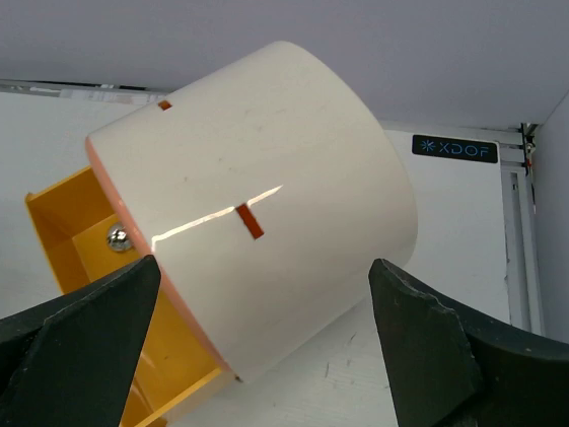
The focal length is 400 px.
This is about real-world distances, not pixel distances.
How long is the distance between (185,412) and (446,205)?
0.38m

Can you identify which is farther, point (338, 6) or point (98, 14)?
point (98, 14)

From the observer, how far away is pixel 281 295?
244 millimetres

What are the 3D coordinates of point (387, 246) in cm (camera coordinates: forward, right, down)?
(28.3, 7.4, 2.4)

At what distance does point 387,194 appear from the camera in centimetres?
26.5

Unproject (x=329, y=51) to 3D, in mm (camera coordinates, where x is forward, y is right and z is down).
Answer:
(519, 58, -210)

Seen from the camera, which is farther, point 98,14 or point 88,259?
point 98,14

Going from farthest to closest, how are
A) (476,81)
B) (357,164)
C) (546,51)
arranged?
(476,81), (546,51), (357,164)

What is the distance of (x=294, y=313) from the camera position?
0.26 meters

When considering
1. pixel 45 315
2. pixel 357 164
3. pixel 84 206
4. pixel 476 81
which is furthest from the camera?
pixel 476 81

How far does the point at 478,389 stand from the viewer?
0.07m

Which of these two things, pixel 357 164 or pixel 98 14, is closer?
pixel 357 164

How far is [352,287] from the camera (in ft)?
0.94

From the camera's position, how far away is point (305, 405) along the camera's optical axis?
0.40 metres

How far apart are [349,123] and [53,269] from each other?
246mm

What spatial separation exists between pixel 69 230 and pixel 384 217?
0.30m

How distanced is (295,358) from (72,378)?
36.1 cm

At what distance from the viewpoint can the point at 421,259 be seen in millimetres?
468

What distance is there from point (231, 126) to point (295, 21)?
0.30 m

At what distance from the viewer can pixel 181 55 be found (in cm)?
57.5

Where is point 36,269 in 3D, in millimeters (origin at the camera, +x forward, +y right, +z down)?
(493, -314, 71)

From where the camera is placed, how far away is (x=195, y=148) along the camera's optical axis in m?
0.25

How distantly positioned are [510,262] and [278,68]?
368mm
